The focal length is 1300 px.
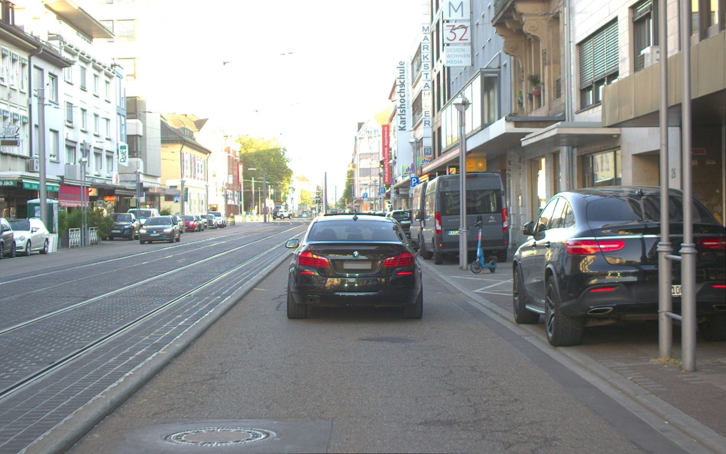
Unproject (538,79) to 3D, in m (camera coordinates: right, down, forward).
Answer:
(6.13, -4.89, 44.64)

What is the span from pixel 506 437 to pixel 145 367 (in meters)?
4.49

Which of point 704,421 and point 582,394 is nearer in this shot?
point 704,421

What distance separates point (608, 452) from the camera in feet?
27.4

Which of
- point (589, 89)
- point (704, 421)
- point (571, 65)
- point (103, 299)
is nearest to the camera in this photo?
point (704, 421)

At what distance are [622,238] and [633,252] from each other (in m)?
0.18

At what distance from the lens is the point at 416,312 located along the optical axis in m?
17.0

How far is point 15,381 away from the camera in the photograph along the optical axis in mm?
11314

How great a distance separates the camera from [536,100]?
1759 inches

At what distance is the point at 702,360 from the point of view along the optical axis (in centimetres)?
1294

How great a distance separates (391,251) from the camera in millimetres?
16913

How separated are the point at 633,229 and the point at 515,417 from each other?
13.2 feet

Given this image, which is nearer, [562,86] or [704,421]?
[704,421]

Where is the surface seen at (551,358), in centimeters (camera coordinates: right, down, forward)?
(202, 142, 1365)

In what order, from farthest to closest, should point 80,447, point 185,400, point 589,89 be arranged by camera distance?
point 589,89 > point 185,400 > point 80,447

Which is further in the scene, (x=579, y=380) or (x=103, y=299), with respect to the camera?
(x=103, y=299)

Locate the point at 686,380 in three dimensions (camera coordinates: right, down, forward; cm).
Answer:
(290, 140, 1151)

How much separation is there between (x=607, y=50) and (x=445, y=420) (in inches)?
988

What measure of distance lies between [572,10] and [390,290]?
22.2 meters

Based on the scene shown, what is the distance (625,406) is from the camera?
10.4 m

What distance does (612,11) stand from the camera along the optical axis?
105ft

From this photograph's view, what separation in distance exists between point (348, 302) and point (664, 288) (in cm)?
500

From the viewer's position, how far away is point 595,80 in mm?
34928
